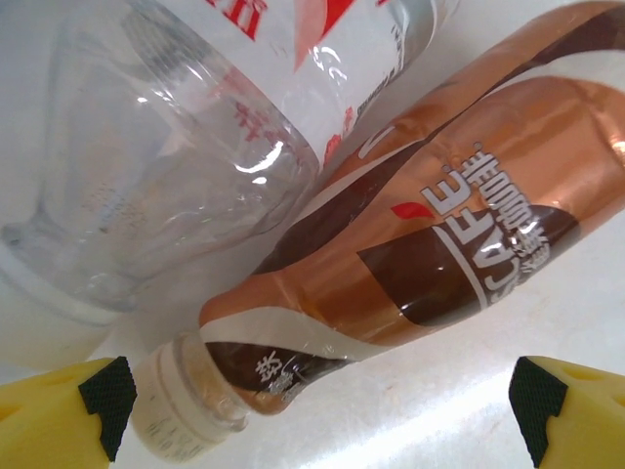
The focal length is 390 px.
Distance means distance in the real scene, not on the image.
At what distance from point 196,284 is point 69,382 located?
0.179 feet

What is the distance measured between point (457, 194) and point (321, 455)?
0.104 metres

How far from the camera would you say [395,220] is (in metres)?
0.088

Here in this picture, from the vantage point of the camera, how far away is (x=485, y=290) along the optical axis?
91mm

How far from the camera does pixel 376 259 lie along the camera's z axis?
0.089m

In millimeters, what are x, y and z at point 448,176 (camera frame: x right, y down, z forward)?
(31, -13, 87)

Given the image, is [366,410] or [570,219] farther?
[366,410]

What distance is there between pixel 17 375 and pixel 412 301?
122 mm

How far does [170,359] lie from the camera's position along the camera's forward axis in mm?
100

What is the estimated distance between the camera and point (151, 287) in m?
0.126

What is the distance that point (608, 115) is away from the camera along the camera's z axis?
0.085 meters

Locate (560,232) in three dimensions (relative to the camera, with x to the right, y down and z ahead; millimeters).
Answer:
(58, 0, 90)

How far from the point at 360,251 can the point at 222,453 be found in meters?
0.091

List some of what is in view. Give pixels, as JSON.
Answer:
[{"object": "clear red-labelled bottle", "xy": [186, 147]}]

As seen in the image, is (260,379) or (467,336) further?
(467,336)

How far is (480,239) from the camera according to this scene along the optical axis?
0.085 m

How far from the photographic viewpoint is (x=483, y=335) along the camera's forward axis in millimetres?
146
